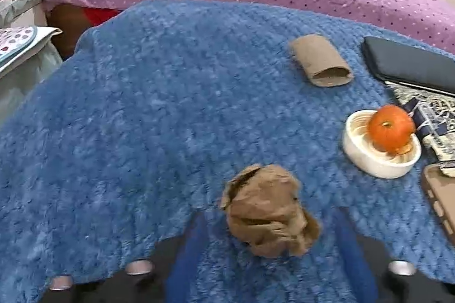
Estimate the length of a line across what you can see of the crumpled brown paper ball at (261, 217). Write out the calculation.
Physical span ≈ 3.6 cm
Edge pixels: (230, 232), (299, 199)
Span in pixels = sqrt((299 - 230)^2 + (232 - 199)^2) = 76 px
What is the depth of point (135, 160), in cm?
16.7
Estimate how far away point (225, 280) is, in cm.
12.4
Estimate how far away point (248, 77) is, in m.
0.250
